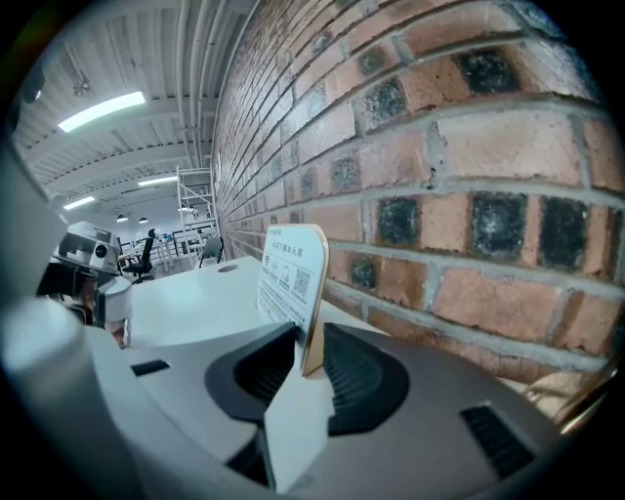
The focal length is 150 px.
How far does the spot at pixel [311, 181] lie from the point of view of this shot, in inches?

Looks like 8.4 in.

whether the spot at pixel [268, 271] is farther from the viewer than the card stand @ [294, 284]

yes

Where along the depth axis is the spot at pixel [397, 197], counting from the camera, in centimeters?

That's 12.0 cm.

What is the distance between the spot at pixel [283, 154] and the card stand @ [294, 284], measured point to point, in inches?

Just about 10.2 in.

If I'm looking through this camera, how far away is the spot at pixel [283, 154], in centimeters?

Depth: 25.9 cm.

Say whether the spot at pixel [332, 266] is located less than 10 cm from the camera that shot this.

no

